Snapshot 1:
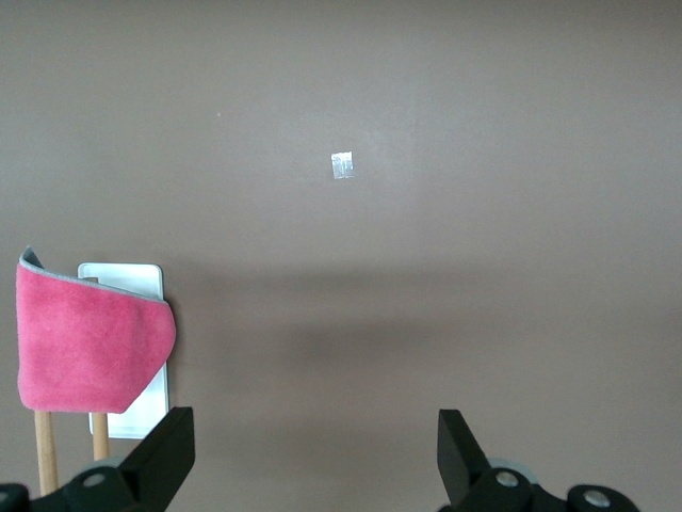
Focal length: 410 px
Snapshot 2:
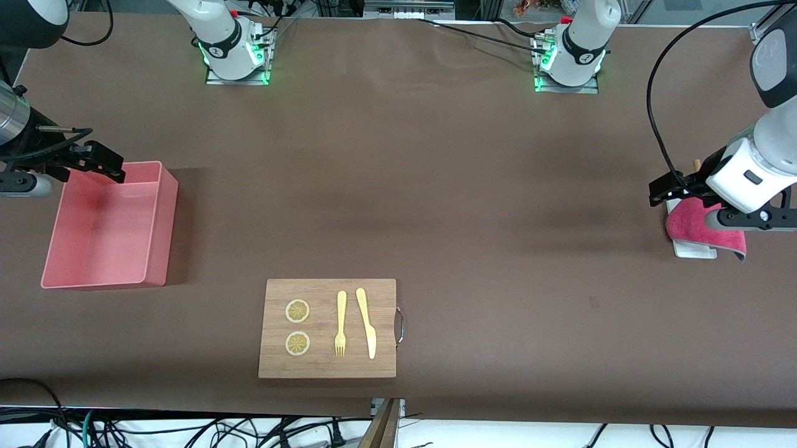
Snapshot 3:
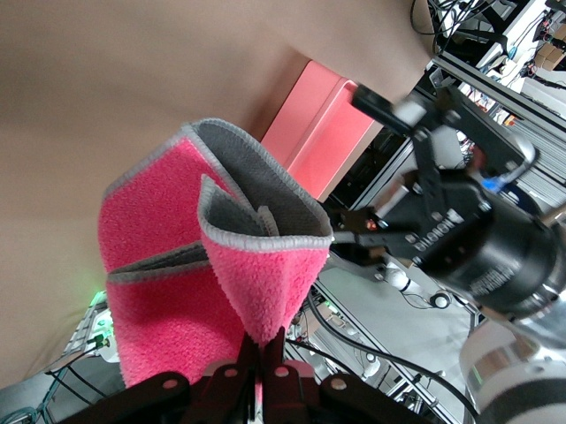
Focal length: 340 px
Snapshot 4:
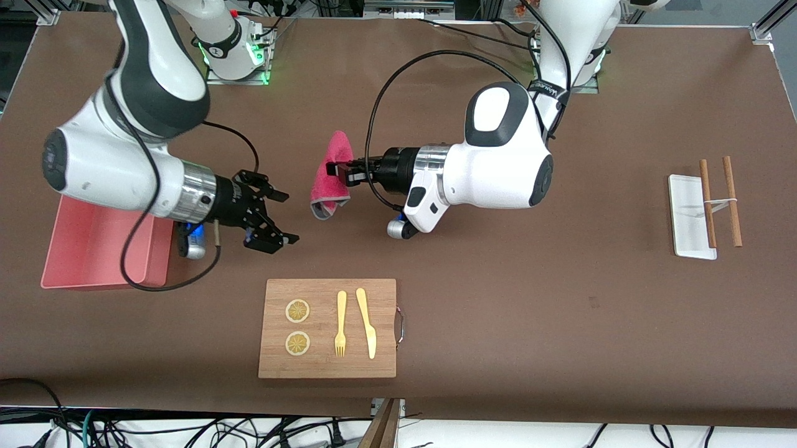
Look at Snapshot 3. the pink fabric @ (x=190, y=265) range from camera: 17.0 cm.
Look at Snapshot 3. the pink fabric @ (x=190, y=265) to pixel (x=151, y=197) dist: 4.0 cm.
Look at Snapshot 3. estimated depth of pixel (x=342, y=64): 79.9 cm.
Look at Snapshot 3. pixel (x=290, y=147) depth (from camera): 74.1 cm.
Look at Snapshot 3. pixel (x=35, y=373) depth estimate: 78.4 cm.
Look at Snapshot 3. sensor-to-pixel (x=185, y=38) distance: 47.9 cm.
